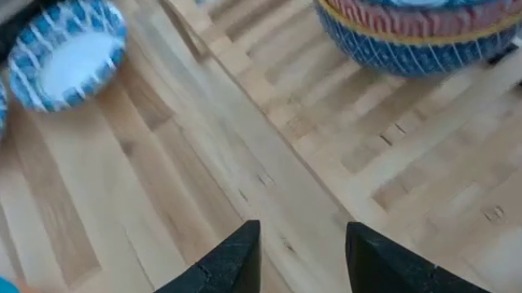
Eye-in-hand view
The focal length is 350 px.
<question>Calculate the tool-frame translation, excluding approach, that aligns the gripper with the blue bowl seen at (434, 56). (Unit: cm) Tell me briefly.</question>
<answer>Move the gripper 6.4 cm right and 5.1 cm up.</answer>
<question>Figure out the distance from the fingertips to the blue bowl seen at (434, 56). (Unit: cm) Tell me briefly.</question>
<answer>It measures 11.0 cm.</answer>
